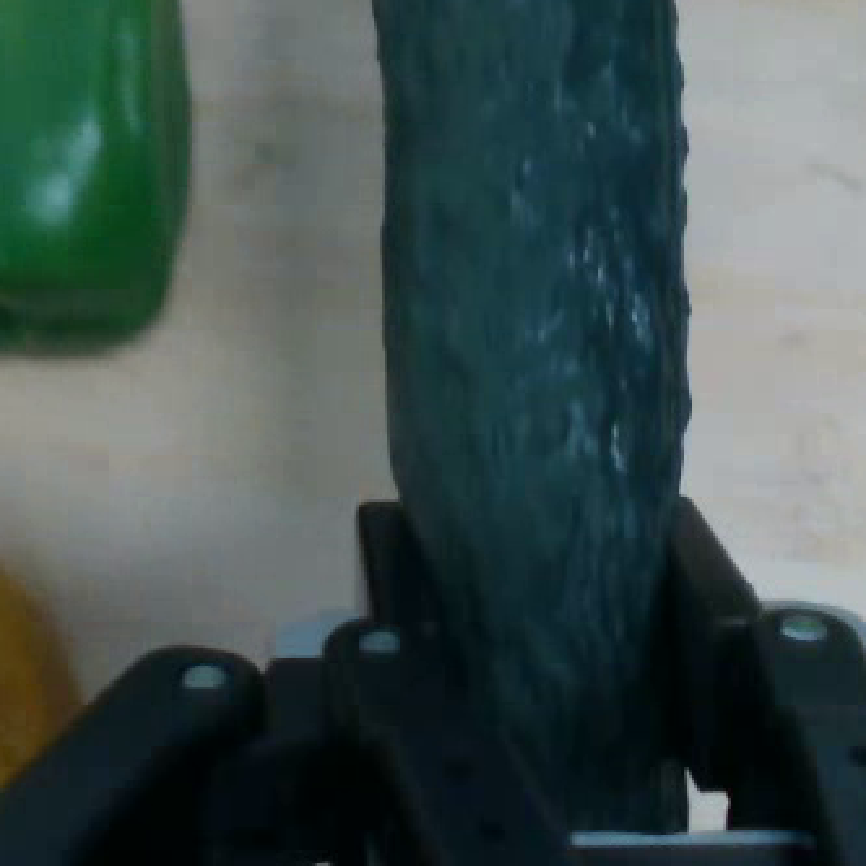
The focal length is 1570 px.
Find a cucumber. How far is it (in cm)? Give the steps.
Location: (531, 258)
Edges: (387, 314), (688, 303)
Size in the image = sqrt((688 - 387)^2 + (314 - 303)^2) = 301 px
True size: about 3.4 cm
Distance = focal length * true size / size in the image = 1570 * 3.4 / 301 = 17.7 cm
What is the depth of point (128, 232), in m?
0.241
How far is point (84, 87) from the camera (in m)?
0.236
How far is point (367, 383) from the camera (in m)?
0.287
